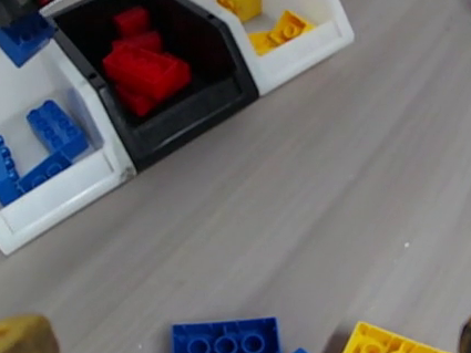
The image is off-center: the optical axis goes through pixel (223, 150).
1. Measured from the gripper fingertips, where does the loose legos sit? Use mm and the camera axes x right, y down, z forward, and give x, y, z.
-16, 84, 162
